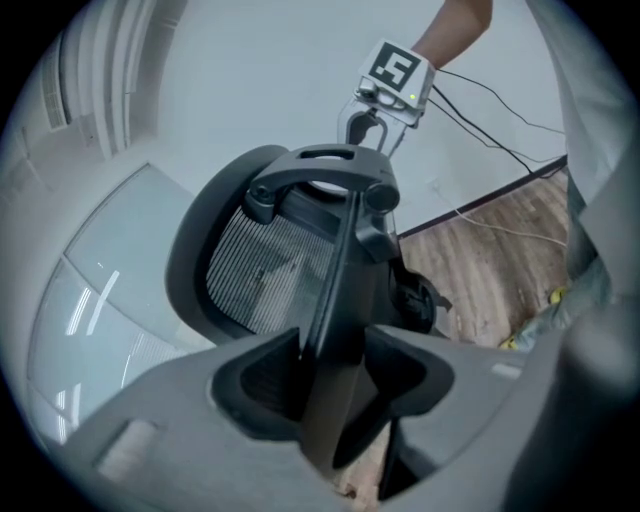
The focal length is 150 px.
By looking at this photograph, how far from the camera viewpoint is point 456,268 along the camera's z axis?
0.823 m

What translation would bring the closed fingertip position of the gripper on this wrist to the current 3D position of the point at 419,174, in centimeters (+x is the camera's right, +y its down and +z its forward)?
(60.8, -58.3, 72.1)

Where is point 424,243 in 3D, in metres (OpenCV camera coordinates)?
(0.808, -0.093, 1.106)

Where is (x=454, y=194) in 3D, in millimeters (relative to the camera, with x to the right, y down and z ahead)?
(929, -437, 851)

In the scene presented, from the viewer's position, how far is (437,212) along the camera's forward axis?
0.997m

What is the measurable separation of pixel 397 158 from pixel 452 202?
0.551 m

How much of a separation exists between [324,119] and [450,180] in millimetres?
903

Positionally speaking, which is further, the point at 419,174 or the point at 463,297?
the point at 419,174

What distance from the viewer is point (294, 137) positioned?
81.5 centimetres

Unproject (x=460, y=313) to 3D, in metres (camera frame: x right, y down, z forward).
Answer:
(0.792, 0.345, 0.679)

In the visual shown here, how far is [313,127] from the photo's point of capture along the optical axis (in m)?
0.751

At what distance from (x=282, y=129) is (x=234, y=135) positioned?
0.394 metres

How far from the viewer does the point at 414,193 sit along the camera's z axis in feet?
3.077

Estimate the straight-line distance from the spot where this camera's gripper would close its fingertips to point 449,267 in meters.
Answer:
1.133

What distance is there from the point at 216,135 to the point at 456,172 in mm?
1739

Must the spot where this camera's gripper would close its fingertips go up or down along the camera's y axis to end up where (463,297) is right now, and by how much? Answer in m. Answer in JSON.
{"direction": "down", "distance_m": 0.206}

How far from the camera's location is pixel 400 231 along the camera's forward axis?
1.219 metres

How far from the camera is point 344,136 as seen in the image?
0.694ft

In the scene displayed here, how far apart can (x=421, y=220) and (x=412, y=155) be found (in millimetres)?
529

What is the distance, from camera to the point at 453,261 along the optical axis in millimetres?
862

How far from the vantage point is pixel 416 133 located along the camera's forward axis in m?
0.648

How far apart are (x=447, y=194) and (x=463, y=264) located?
0.505 metres
